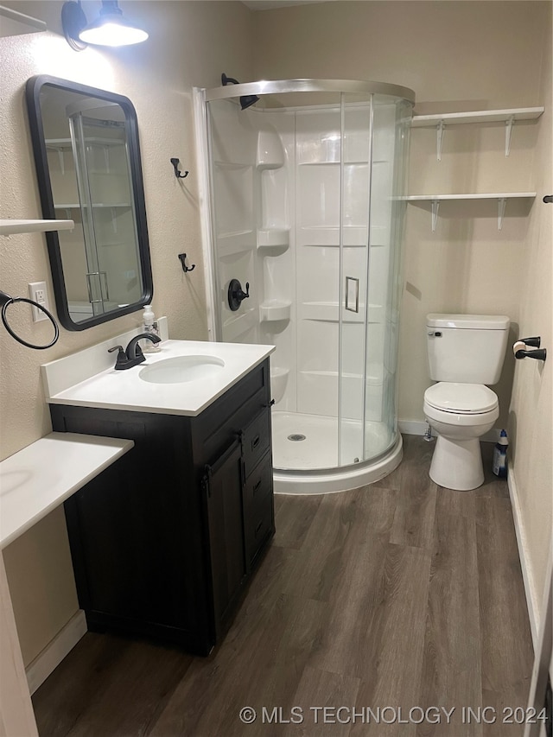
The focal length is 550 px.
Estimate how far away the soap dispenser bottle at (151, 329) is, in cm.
227.9
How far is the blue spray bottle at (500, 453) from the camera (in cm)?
303.3
